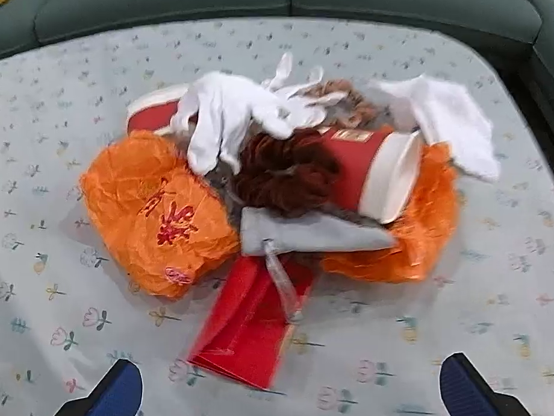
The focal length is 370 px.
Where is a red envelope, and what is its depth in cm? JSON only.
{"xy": [248, 327], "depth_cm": 23.8}
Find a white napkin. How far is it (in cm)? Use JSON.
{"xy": [459, 122], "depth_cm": 32.4}
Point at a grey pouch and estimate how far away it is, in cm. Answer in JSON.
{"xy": [317, 233], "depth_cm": 23.9}
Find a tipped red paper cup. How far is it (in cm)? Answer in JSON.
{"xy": [377, 173], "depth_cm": 24.3}
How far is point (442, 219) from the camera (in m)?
0.264
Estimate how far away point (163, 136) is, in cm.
26.4
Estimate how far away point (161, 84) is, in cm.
37.4
